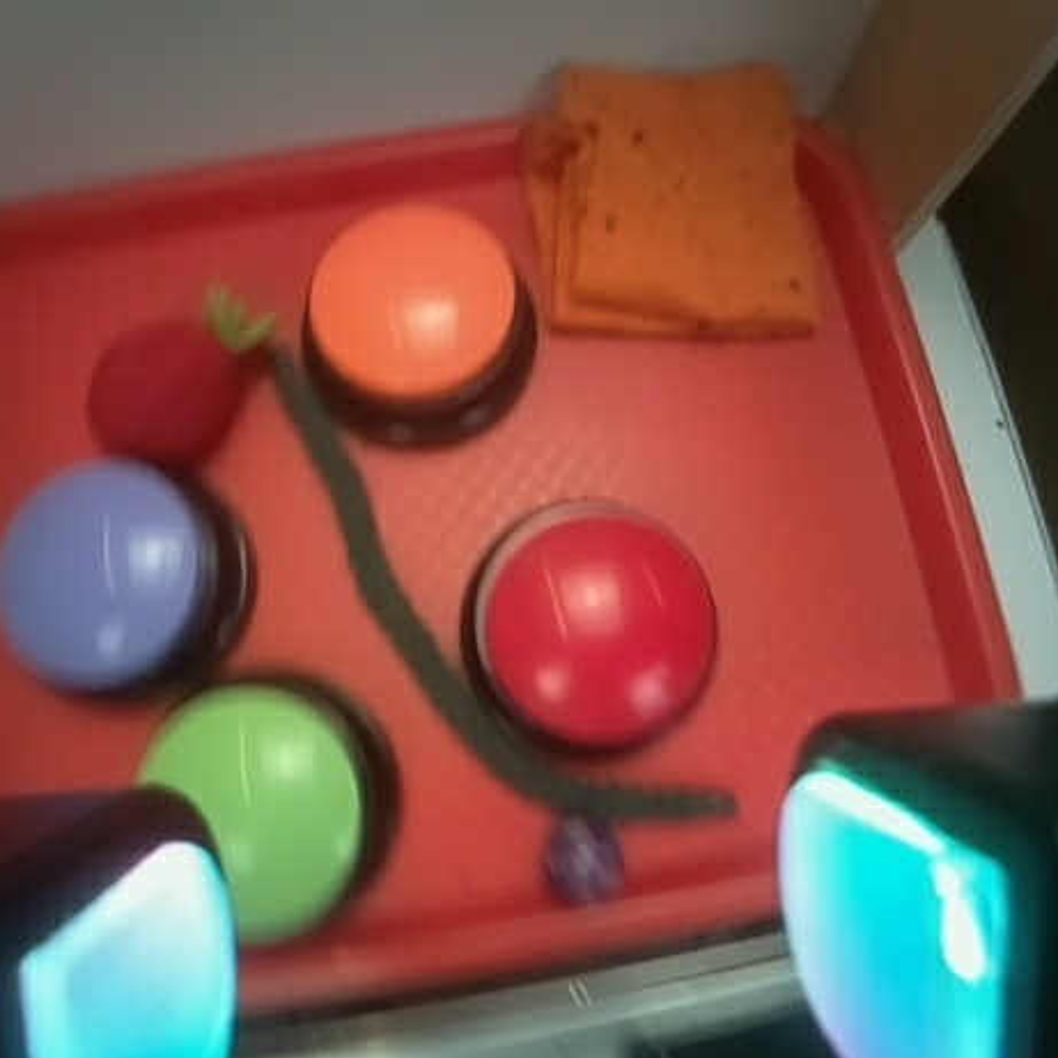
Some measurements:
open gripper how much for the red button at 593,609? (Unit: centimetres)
8
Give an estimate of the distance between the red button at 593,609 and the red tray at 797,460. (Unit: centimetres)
10
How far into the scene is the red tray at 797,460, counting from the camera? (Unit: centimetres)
28
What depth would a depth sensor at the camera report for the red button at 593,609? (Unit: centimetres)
24
